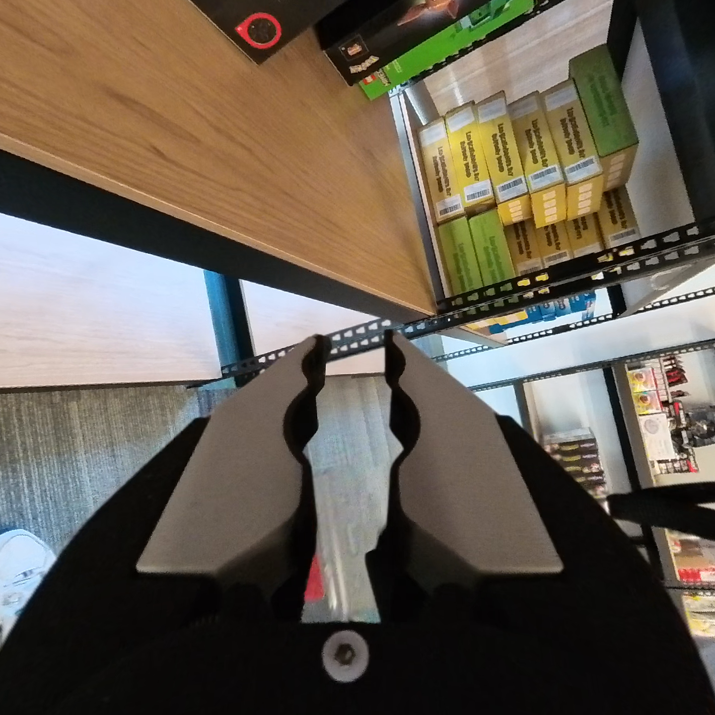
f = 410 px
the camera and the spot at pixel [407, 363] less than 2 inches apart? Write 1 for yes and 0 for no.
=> 0
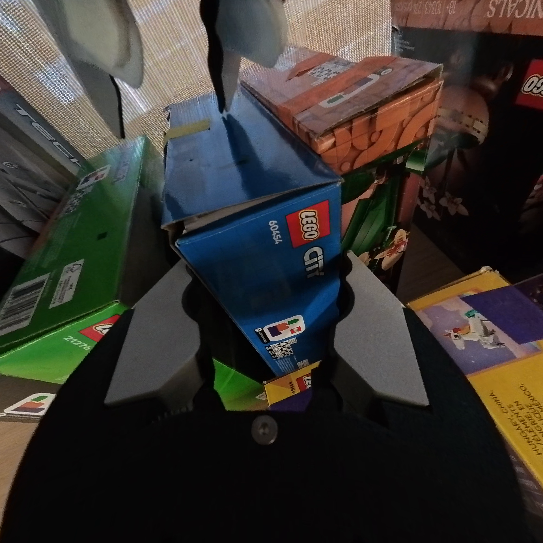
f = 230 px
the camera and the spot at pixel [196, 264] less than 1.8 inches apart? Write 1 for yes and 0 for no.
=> 0
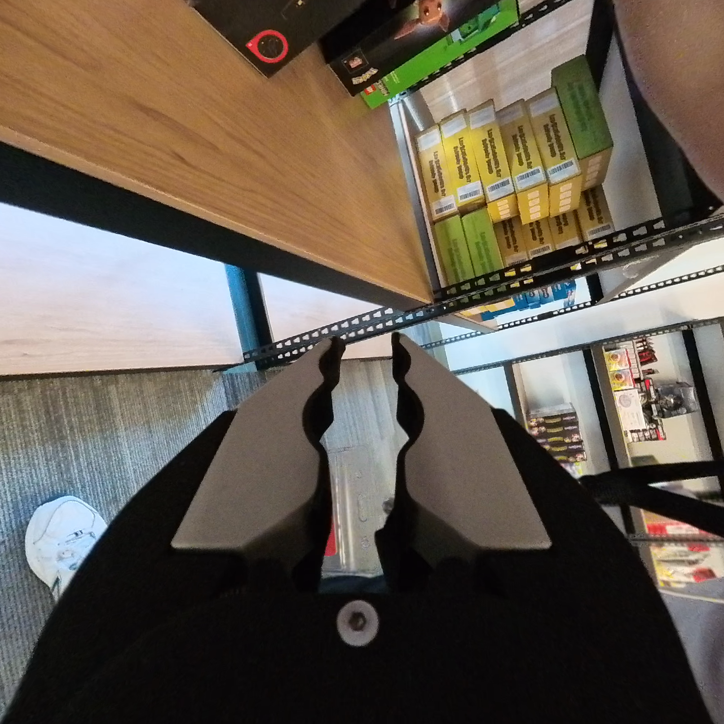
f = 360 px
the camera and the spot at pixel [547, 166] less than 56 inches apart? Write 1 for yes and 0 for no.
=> 1
